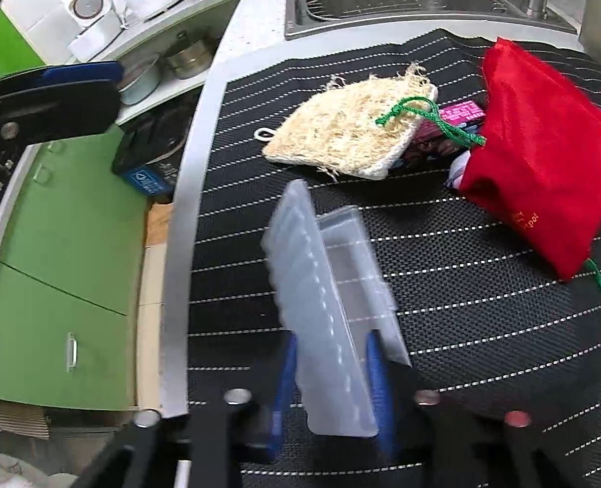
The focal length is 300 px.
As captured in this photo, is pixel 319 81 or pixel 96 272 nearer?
pixel 319 81

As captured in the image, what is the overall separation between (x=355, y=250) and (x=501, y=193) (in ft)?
0.248

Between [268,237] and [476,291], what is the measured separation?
0.116 meters

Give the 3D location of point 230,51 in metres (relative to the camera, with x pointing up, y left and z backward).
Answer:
(0.241, 0.093, -0.317)

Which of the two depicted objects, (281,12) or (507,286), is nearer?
(507,286)

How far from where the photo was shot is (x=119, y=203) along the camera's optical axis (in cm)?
121.2

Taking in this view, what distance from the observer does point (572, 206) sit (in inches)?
3.77

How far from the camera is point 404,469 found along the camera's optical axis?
0.107 meters

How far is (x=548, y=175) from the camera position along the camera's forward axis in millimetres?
99

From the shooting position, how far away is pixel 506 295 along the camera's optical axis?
125mm

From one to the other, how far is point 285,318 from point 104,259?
4.093 ft

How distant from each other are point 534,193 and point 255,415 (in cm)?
13.5

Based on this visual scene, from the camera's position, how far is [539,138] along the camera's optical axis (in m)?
0.100

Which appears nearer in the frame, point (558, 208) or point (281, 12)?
point (558, 208)

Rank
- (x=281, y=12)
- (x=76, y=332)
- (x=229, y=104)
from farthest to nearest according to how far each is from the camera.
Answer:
(x=76, y=332)
(x=281, y=12)
(x=229, y=104)

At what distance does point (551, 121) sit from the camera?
97 mm

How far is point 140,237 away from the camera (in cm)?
134.7

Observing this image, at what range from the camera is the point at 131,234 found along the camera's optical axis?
1279 mm

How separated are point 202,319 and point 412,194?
142 mm

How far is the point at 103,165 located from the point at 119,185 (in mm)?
130

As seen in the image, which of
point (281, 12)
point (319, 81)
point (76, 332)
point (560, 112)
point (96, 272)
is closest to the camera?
point (560, 112)

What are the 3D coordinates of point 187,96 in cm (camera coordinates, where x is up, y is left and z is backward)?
(68.3, 53.2, -122.0)

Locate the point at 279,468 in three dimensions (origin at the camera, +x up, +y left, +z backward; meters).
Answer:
(-0.113, 0.014, -0.123)
